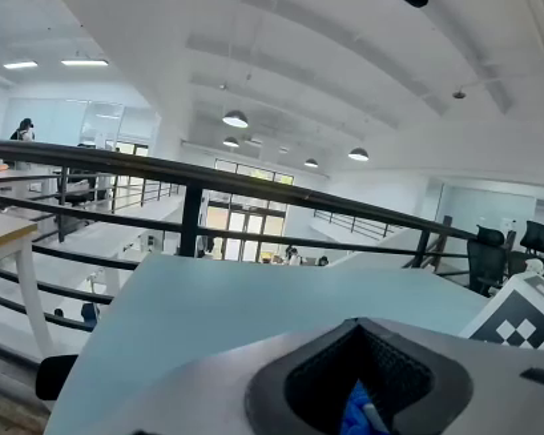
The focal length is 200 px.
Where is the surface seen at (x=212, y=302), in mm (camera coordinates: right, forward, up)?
(-120, 380, -164)

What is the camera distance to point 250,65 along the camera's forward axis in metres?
3.75

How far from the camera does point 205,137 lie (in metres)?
6.10

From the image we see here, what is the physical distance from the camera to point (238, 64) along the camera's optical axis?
12.440ft

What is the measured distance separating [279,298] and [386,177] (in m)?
5.42

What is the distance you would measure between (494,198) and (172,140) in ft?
27.72

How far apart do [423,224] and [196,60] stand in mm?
5144

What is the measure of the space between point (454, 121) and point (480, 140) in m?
0.80

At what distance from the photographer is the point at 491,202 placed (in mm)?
3125

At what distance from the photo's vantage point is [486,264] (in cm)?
104.6

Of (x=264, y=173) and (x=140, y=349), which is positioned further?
(x=264, y=173)

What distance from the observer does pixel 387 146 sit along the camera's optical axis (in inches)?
183.80

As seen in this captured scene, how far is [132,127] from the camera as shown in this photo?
459.0 centimetres

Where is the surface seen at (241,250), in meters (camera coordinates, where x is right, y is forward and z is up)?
(-0.888, 5.837, -0.947)

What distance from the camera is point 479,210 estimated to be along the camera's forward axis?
3.38 meters

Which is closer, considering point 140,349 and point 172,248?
point 140,349

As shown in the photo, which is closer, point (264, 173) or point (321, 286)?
point (321, 286)

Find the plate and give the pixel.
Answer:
(358, 429)
